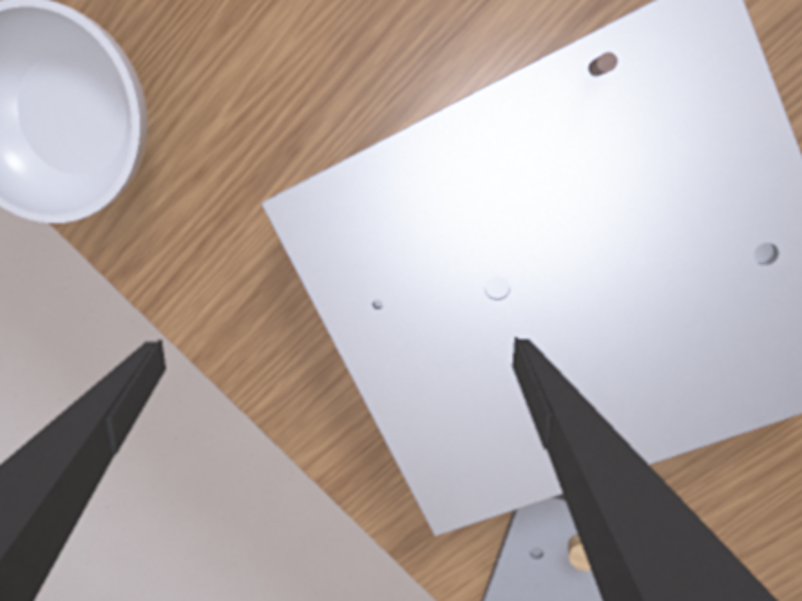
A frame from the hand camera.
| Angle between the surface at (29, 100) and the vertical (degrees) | 90 |
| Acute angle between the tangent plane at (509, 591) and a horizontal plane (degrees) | 0 |
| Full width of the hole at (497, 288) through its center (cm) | 1.0 |
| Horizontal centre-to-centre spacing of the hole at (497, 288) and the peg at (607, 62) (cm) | 8.9 |
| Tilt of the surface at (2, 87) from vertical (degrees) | 55 |
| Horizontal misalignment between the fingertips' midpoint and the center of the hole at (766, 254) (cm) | 14.1 |
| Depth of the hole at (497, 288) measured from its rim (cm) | 0.3 |
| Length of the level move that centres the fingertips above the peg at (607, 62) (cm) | 11.0 |
